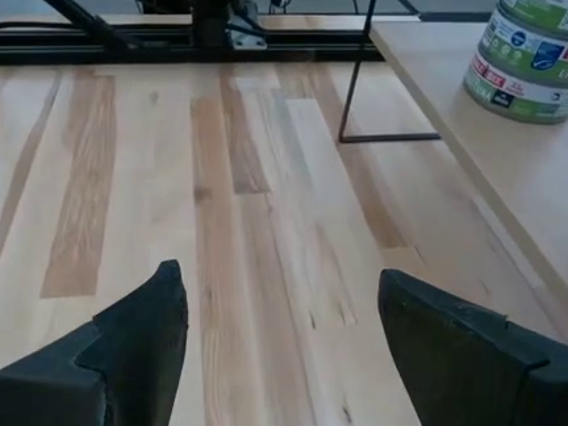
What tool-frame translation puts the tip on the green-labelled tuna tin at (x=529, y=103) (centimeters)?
Right 19.2 cm / up 2.3 cm / forward 21.9 cm.

